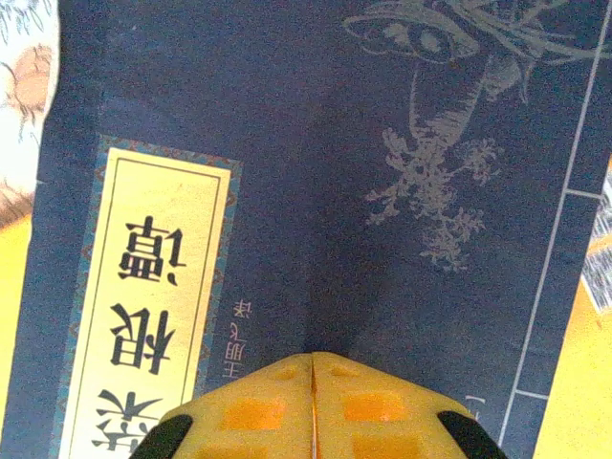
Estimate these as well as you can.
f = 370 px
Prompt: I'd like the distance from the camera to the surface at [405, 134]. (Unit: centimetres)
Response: Roughly 9.2 cm from the viewpoint.

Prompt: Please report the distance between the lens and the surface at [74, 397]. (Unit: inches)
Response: Around 3.7 in.

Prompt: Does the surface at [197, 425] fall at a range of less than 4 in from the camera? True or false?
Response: True.

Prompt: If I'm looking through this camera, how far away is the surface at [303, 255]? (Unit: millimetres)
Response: It's 93 mm away.

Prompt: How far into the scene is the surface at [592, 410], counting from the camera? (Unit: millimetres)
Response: It's 98 mm away.

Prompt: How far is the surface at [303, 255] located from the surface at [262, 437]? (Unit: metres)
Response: About 0.044 m.

